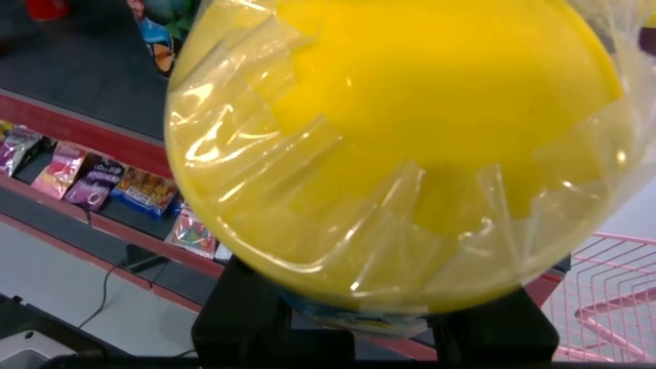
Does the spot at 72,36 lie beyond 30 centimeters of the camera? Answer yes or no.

yes

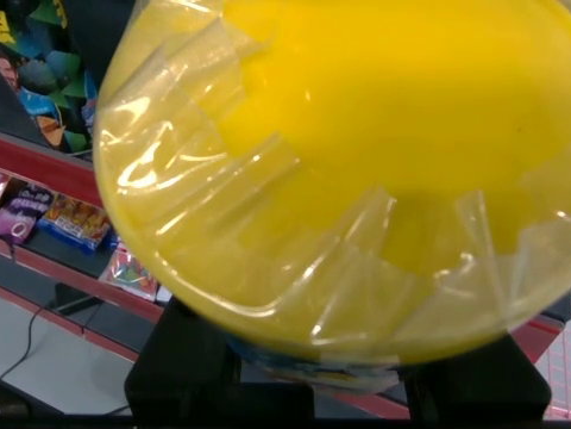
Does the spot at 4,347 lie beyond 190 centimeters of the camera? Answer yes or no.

no

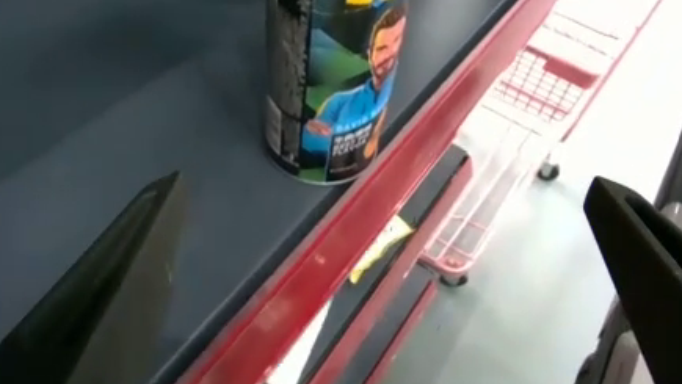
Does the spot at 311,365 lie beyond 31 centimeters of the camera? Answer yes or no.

yes

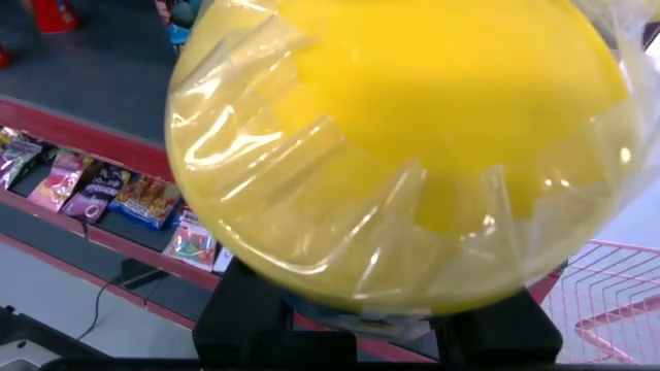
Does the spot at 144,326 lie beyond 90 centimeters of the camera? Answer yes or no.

yes

